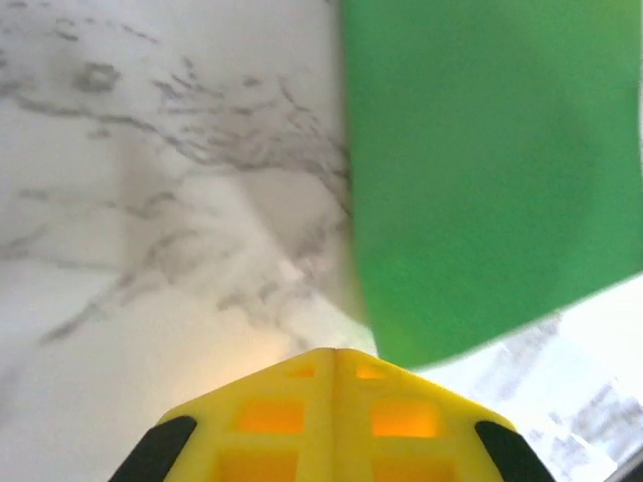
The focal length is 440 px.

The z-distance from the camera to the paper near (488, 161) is 9.9 cm.
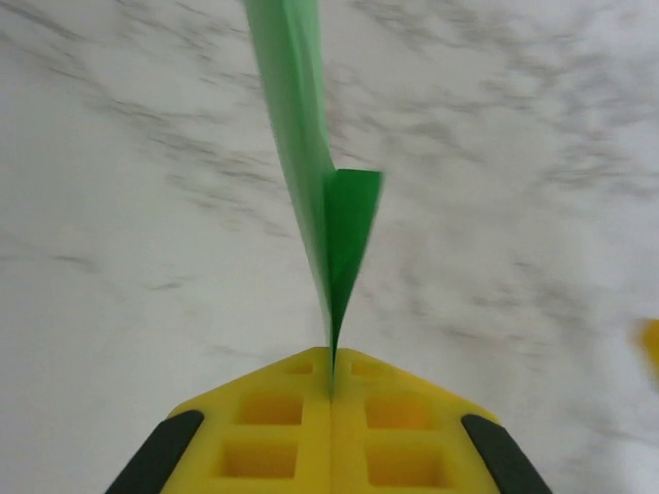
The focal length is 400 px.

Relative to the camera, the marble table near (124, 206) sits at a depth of 19.7 cm.
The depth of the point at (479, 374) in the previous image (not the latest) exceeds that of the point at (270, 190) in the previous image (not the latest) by 6.4 cm.
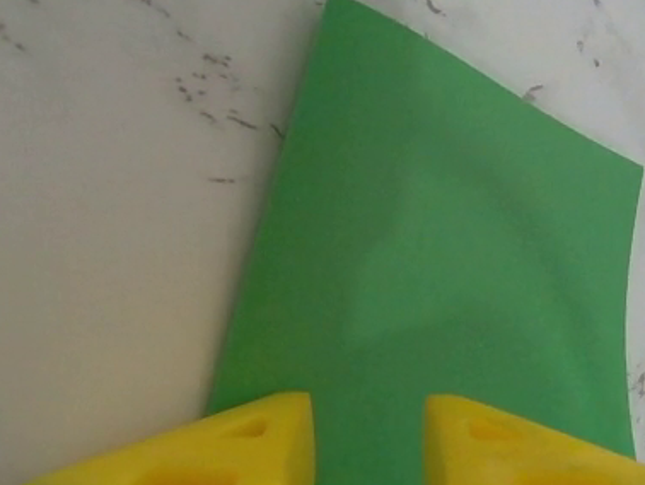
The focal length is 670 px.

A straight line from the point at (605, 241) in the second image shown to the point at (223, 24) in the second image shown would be 35.4 cm long.
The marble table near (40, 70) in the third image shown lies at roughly 6.4 cm from the camera.
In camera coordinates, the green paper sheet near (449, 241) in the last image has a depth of 10.8 cm.
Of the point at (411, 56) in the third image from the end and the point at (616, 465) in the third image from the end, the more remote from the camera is the point at (616, 465) in the third image from the end.
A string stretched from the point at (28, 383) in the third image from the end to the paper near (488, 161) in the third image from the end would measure 9.9 cm.
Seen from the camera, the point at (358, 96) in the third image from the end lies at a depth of 8.2 cm.
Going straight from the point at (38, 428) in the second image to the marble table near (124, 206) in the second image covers 10.5 cm.
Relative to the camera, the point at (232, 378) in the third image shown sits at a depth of 8.6 cm.
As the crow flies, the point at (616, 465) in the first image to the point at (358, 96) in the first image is 33.1 cm.
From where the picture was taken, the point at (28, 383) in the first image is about 7.1 cm away.
